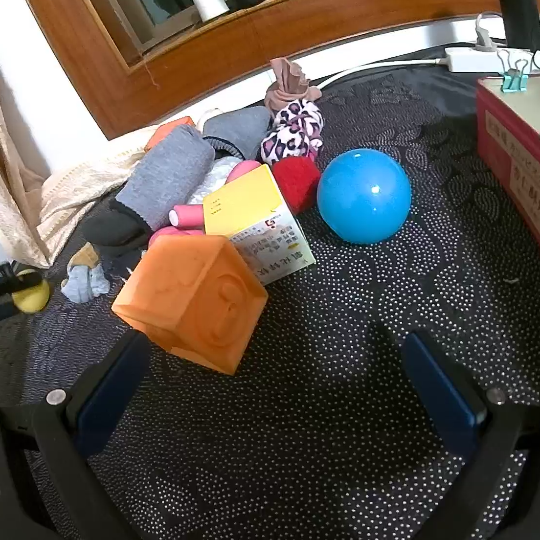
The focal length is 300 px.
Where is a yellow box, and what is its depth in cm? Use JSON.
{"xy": [251, 213], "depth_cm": 15.1}
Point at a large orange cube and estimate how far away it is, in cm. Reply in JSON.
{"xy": [192, 298], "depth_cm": 12.4}
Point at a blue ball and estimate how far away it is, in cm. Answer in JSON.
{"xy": [363, 202], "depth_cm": 14.1}
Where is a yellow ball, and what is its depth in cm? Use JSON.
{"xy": [33, 294], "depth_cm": 27.1}
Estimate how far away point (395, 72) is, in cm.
36.2
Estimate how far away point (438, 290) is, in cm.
13.5
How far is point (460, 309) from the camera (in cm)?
12.2
